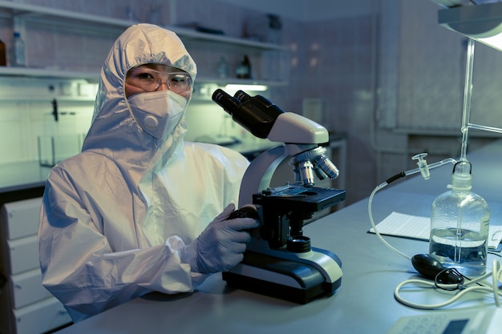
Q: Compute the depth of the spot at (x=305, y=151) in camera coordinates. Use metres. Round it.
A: 1.2
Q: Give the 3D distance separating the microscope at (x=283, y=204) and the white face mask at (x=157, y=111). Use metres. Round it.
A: 0.5
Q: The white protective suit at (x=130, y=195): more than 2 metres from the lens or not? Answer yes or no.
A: no
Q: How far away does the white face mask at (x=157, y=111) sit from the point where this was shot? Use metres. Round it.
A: 1.5
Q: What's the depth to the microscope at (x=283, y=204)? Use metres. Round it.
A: 1.2
